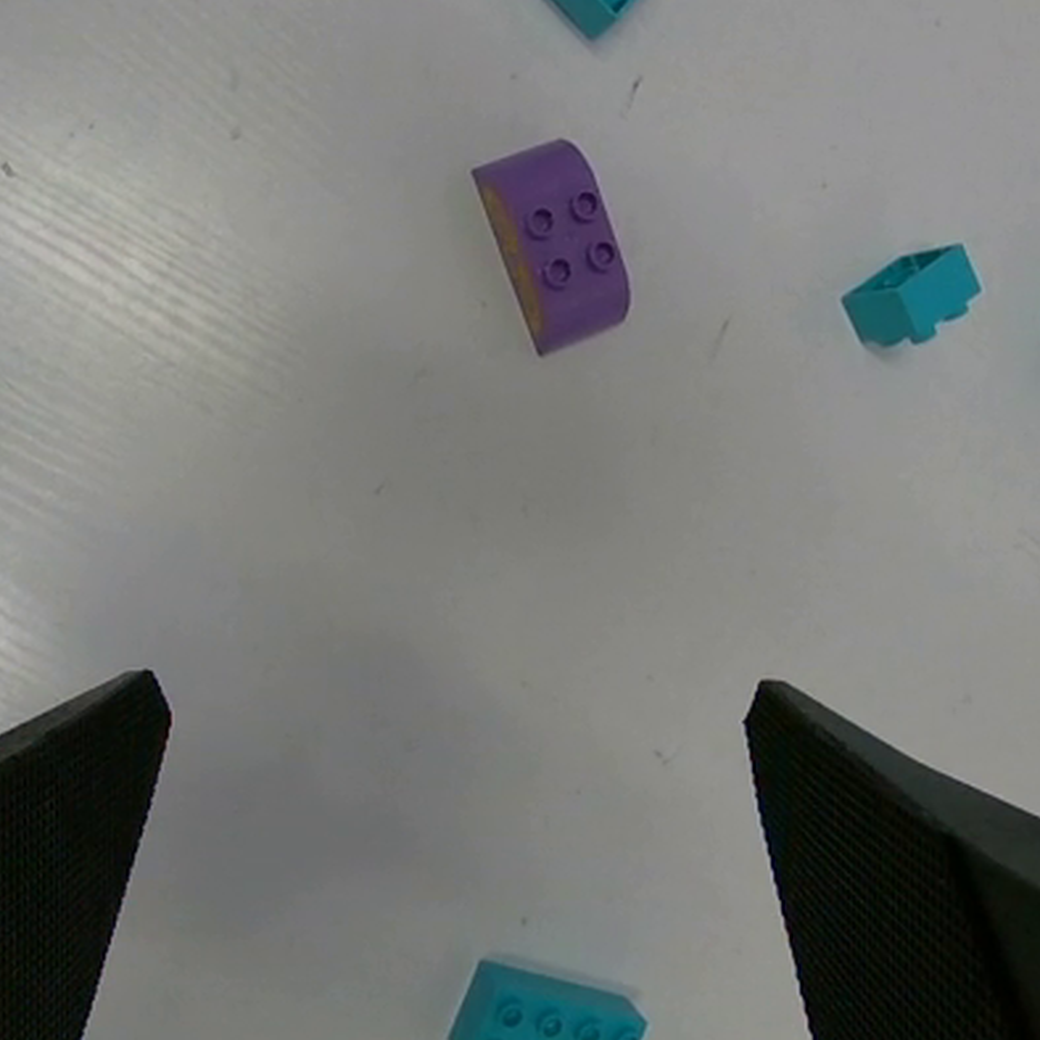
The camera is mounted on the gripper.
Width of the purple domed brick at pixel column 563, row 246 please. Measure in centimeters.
Just about 3 cm.
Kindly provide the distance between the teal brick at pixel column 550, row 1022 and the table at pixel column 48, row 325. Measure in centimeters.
Straight line: 28 cm.
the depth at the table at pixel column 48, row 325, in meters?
About 0.29 m from the camera.
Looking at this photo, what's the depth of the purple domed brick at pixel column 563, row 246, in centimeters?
Its depth is about 32 cm.
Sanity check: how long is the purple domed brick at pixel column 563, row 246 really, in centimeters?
6 cm or so.
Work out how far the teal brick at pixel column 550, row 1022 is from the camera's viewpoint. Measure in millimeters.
Somewhere near 355 mm.
